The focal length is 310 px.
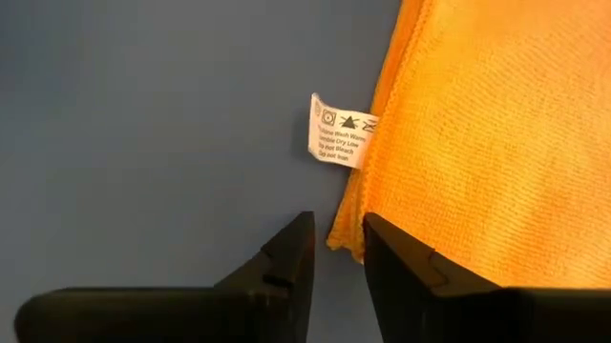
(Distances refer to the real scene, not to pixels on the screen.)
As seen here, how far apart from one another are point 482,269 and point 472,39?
0.094 metres

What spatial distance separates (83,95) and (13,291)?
0.074 m

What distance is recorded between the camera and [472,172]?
0.122 metres

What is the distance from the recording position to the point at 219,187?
0.393 ft

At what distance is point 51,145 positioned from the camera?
0.379 feet

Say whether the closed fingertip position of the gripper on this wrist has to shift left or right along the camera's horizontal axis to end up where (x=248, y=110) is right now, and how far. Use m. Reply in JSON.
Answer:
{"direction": "left", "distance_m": 0.034}

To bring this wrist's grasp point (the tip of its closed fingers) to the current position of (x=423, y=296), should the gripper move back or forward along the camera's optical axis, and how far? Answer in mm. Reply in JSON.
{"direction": "back", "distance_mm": 49}

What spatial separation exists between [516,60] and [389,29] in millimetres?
54

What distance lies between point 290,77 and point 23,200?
110 mm

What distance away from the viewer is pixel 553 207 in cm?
12.5

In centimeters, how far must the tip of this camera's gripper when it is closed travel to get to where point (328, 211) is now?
1.4

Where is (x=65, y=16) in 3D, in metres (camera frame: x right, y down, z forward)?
(-0.097, -0.063, 0.122)

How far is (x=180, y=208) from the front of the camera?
117mm

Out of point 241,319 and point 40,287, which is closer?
point 241,319

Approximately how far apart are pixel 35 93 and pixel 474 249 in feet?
0.592

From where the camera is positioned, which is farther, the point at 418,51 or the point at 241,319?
the point at 418,51

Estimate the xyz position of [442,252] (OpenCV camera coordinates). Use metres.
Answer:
(0.053, 0.031, 0.120)

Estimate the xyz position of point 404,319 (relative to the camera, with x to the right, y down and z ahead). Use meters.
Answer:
(0.022, 0.034, 0.070)

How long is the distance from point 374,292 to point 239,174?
0.065 meters

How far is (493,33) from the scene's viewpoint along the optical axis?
0.419 feet

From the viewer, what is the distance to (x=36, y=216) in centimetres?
11.2

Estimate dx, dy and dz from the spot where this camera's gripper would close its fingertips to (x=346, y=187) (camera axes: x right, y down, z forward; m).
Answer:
(0.005, -0.013, 0.015)

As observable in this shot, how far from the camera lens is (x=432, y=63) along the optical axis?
0.410ft

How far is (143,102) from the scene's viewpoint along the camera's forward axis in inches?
4.77
